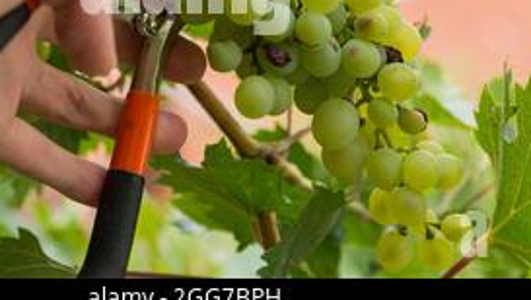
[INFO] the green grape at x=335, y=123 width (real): 1.6 cm
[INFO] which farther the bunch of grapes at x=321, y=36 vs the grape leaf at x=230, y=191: The grape leaf
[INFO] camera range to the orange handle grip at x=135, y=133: 67.7 cm
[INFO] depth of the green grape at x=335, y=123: 69.6 cm
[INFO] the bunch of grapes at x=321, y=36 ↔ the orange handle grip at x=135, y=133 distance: 7.0 cm
